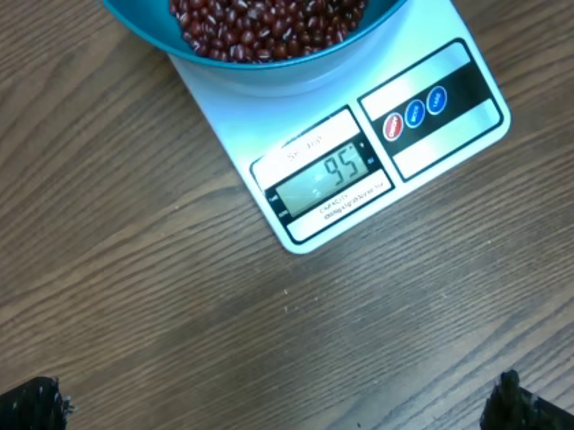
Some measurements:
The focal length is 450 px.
> I need the approach-axis distance from the fingertips to the white scale at [335, 145]. No need to be exact.
19 centimetres
> Which way is the white scale at [335, 145] from the fingertips, left or right, and how far? No need to be exact.
3 centimetres to the right
